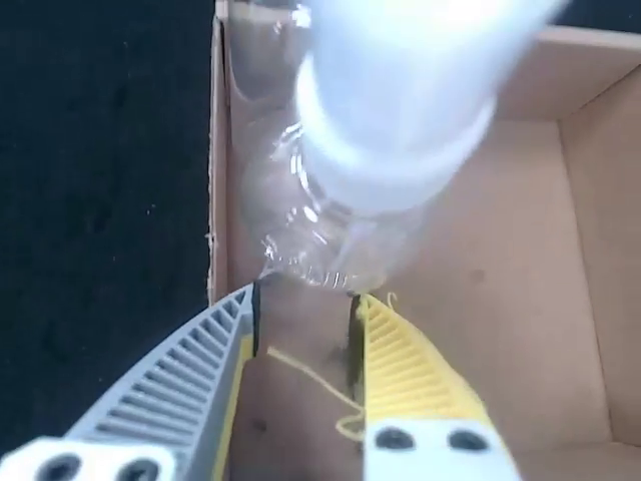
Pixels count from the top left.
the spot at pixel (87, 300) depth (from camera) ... 163mm.
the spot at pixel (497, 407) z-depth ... 172mm.
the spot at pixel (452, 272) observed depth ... 183mm.
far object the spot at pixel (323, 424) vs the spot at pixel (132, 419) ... The spot at pixel (323, 424).
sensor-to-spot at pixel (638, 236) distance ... 168mm.
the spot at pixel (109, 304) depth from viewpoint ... 164mm.
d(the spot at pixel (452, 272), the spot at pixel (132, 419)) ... 136mm.
